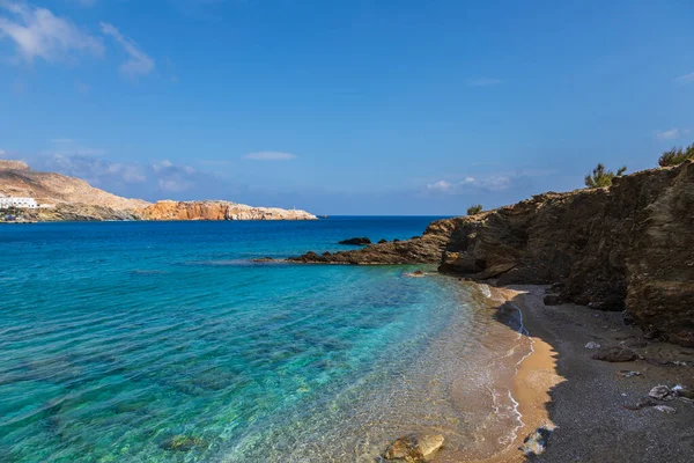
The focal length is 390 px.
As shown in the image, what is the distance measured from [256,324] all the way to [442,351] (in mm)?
8230

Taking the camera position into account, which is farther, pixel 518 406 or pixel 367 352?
pixel 367 352

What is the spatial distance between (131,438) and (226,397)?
2393 millimetres

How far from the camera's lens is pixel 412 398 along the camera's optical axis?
10.2m

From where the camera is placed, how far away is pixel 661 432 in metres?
7.57

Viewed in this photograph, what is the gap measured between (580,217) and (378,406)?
21029 millimetres

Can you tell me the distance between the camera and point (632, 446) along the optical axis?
7.29 m

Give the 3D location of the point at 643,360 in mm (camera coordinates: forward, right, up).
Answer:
(11484, 8672, -3770)

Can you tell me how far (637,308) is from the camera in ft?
43.5

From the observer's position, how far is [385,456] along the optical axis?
25.2 ft

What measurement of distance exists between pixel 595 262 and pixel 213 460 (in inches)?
751

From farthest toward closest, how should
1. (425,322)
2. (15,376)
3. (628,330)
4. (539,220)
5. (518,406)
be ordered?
(539,220), (425,322), (628,330), (15,376), (518,406)

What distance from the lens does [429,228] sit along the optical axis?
171ft

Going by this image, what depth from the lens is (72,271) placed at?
34.8 meters

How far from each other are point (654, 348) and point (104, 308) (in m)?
23.5

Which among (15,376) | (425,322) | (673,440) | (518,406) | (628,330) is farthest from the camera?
(425,322)

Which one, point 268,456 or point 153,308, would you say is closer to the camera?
point 268,456

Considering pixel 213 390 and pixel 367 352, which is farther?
pixel 367 352

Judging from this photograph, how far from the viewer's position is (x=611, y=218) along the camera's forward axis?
19188 mm

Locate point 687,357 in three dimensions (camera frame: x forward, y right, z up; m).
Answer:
(11.12, 9.64, -3.55)

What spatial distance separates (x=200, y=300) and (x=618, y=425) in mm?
20344

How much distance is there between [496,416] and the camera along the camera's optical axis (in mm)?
9188

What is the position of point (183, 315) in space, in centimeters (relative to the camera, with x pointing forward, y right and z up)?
(1909, -795, -408)
